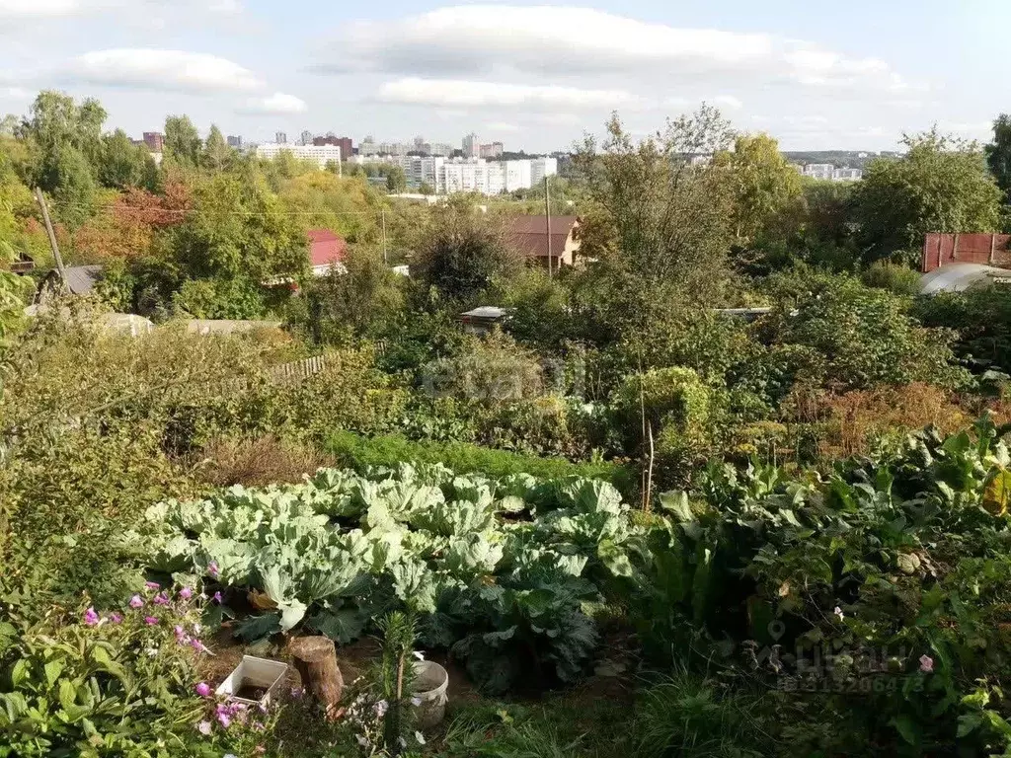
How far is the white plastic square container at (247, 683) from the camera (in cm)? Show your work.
Opposite edges: (215, 693), (287, 665)
True span ≈ 41.4 cm
Span in the image = √((287 − 215)² + (693 − 665)²) = 77 px
Focal length ≈ 830 px
Distance from the camera = focal length × true span / span in the image = 830 × 41.4 / 77 = 446.3 cm
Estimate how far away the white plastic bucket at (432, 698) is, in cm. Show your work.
Opposite edges: (428, 660), (428, 728)
True span ≈ 35.0 cm
Span in the image = 728 − 660 = 68 px
Distance from the camera = focal length × true span / span in the image = 830 × 35.0 / 68 = 427.2 cm
